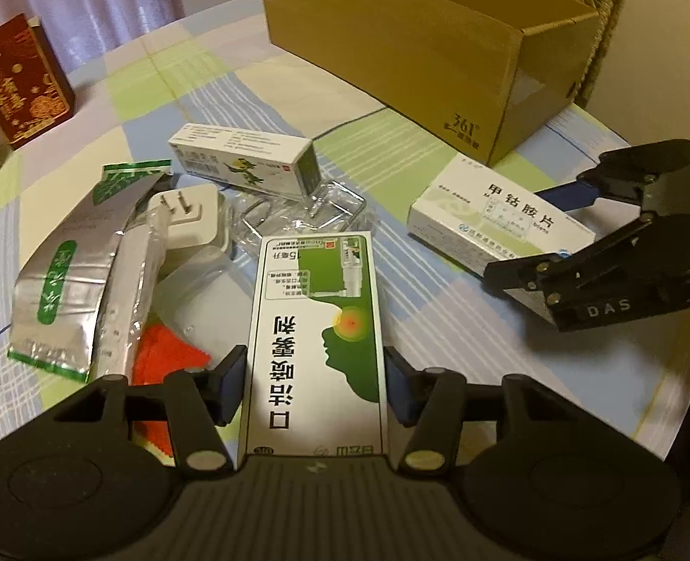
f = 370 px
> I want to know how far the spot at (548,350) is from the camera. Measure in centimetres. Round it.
21 centimetres
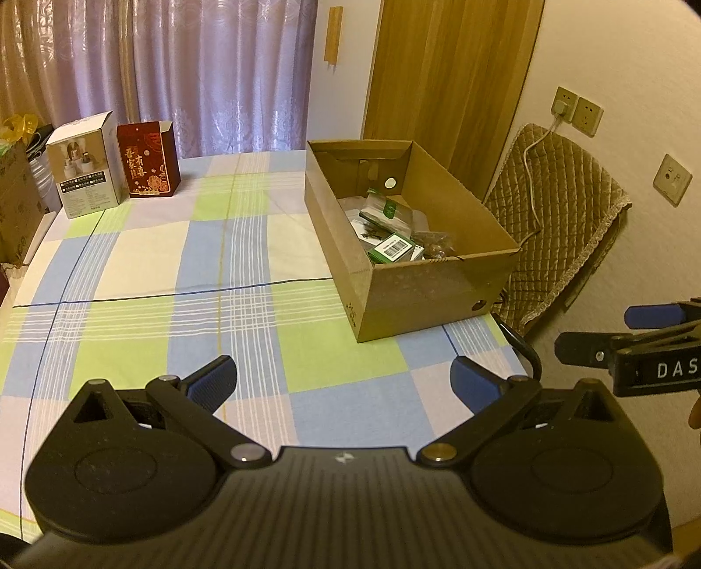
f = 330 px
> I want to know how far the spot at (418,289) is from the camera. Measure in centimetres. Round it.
36 centimetres
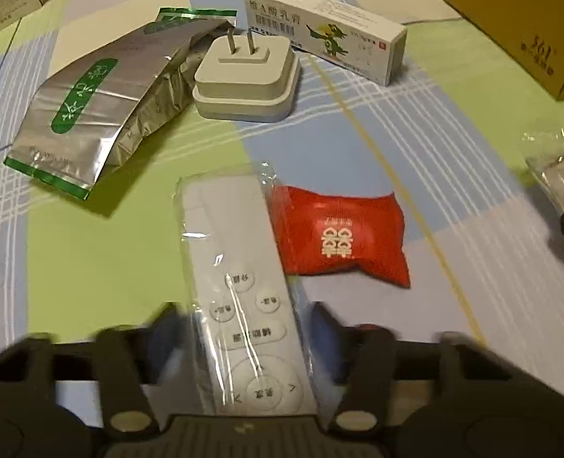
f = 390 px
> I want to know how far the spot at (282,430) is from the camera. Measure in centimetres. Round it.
6 centimetres
